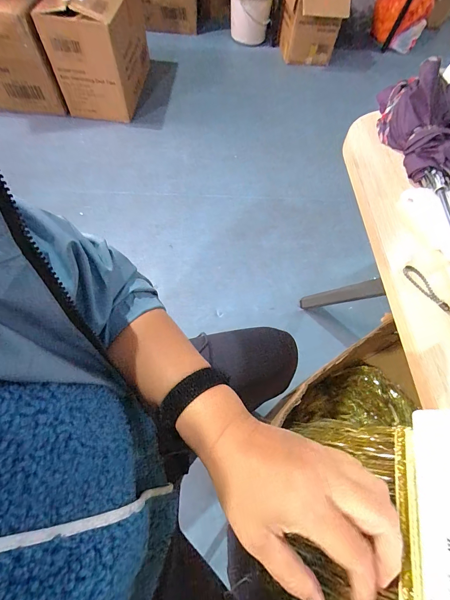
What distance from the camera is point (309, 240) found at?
1.341 meters

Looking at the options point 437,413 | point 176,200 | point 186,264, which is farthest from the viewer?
point 176,200

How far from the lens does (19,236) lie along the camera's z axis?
17.1 cm

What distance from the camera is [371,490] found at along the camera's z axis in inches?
8.18

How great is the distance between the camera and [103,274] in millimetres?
293

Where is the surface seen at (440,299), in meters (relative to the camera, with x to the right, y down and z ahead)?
(0.287, -0.004, 0.381)

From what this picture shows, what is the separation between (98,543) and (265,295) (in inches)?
41.14

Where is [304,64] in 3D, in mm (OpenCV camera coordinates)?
(562, -1661, 1943)

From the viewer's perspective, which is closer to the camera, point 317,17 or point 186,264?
point 186,264

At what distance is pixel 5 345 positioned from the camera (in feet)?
0.575

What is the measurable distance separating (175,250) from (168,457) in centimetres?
97.7

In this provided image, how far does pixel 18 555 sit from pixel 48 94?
2391mm

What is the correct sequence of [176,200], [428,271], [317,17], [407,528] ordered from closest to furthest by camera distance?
1. [407,528]
2. [428,271]
3. [176,200]
4. [317,17]

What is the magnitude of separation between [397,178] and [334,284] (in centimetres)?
74.8

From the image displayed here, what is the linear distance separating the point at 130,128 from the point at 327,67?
144.1 cm

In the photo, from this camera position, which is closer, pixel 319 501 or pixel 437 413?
pixel 319 501

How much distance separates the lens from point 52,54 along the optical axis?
1.581 metres

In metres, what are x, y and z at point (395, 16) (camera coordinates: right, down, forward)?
(1.195, -1.984, 1.876)

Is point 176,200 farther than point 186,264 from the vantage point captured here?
Yes

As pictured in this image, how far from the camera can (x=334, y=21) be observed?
5.517 feet

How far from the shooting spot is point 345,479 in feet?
0.695

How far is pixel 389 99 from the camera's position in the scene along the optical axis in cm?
51.5

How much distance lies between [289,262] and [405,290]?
88.6 cm
